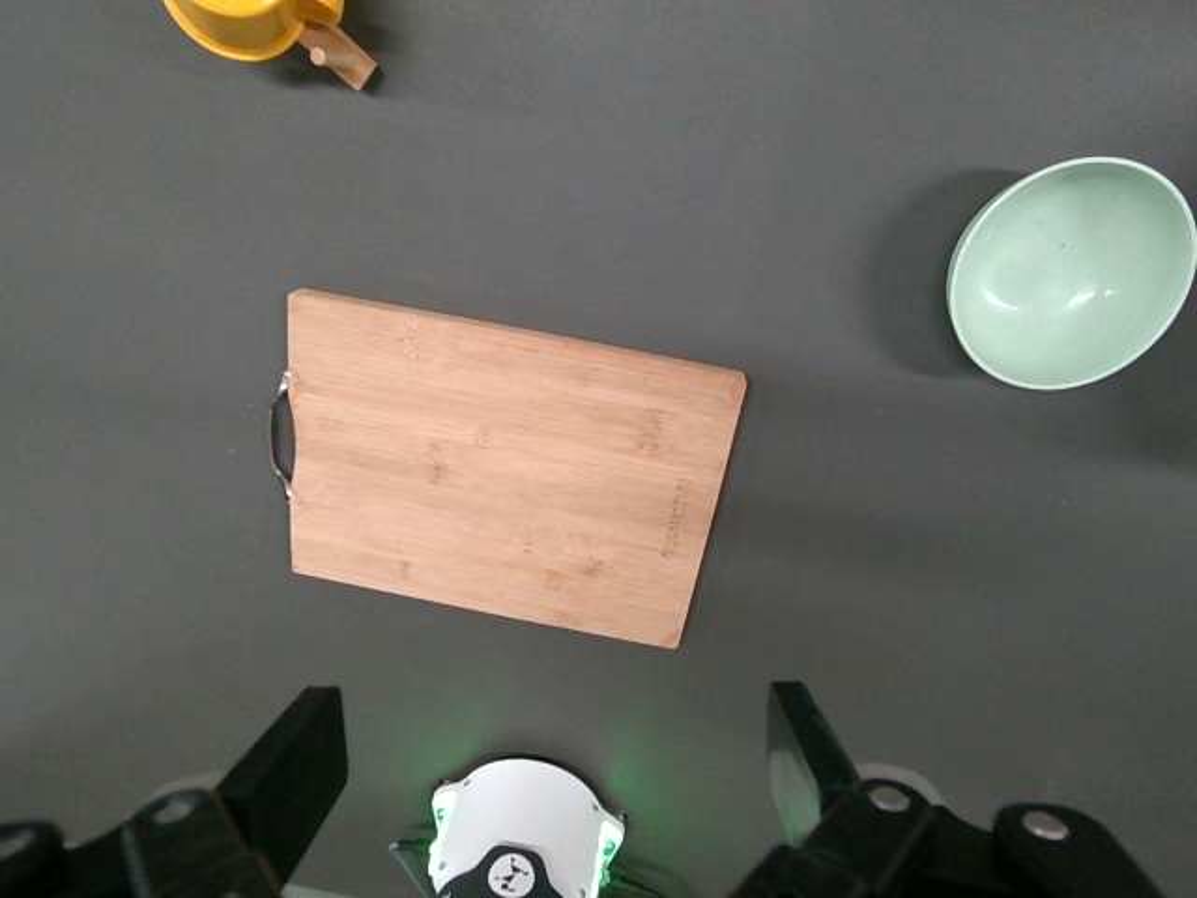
Question: I'd like to know the width of the board @ (492,468).
Answer: 32.7 cm.

Question: Distance of the board @ (492,468) from the lens?
Answer: 55.2 cm.

